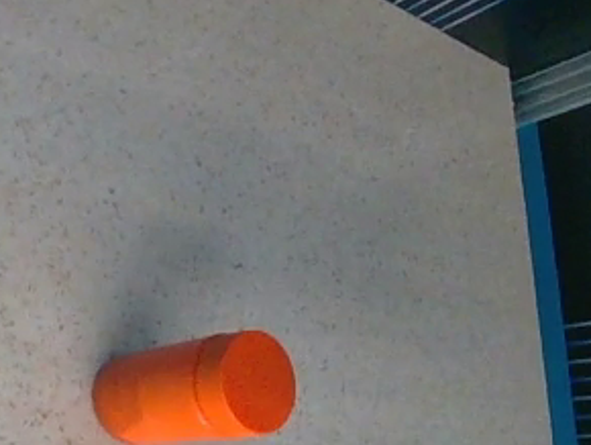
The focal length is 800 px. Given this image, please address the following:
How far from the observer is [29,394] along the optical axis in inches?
16.02

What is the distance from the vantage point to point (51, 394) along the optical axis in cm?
41.6

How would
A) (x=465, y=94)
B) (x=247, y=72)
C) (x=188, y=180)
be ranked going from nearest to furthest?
1. (x=188, y=180)
2. (x=247, y=72)
3. (x=465, y=94)

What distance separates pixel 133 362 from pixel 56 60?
0.628ft

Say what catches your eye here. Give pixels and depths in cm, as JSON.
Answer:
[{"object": "bottle", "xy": [196, 386], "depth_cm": 37.5}]

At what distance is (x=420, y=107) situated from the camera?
0.757 meters

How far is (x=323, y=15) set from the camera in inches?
26.83

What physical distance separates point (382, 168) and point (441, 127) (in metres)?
0.113

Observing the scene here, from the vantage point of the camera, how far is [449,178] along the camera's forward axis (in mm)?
763

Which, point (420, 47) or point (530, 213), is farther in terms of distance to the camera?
point (530, 213)

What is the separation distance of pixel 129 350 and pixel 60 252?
72 millimetres

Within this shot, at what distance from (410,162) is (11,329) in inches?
16.48

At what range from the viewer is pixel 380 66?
727mm

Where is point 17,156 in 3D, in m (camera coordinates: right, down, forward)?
(-0.158, -0.038, 0.436)

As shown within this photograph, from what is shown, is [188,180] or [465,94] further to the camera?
[465,94]

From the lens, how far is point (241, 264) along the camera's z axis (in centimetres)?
54.6

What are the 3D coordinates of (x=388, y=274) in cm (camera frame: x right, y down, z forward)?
(7.2, 4.2, 66.1)

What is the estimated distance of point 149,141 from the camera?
1.677 feet
